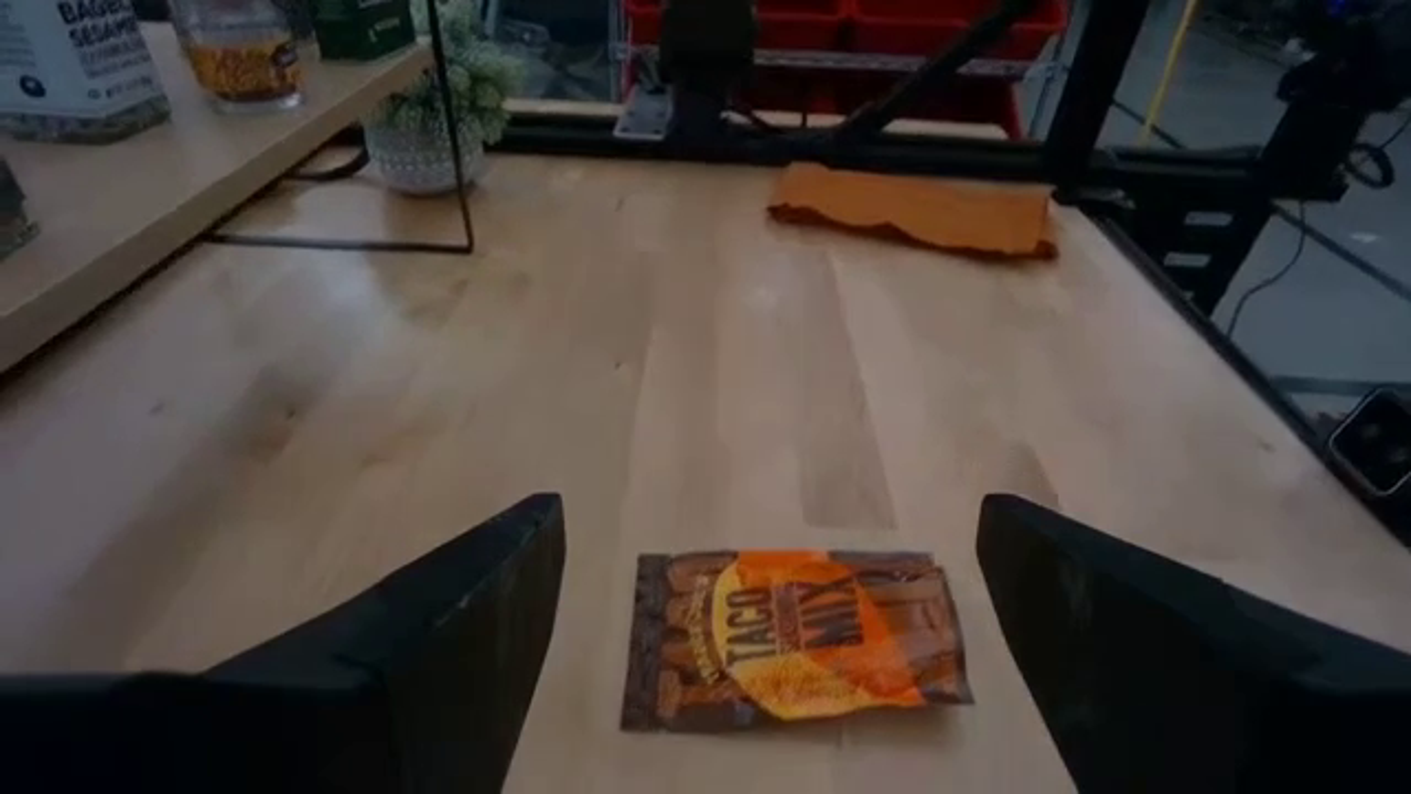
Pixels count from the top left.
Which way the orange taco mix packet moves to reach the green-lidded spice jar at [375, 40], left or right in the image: left.
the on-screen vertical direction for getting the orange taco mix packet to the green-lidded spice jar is up
